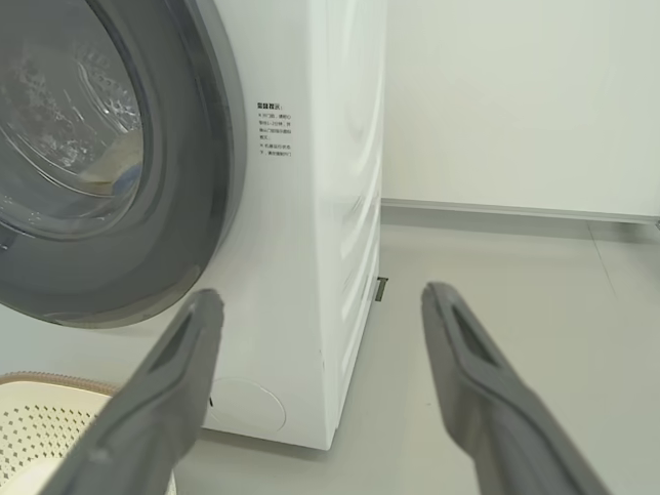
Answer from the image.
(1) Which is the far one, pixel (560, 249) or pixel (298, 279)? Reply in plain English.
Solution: Farther: pixel (560, 249)
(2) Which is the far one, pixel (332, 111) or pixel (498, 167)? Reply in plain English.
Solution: Farther: pixel (498, 167)
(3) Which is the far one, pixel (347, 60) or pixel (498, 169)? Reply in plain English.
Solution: Farther: pixel (498, 169)
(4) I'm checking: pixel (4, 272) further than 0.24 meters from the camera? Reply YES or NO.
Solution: YES
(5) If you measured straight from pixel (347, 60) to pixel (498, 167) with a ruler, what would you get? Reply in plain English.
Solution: 0.659 meters
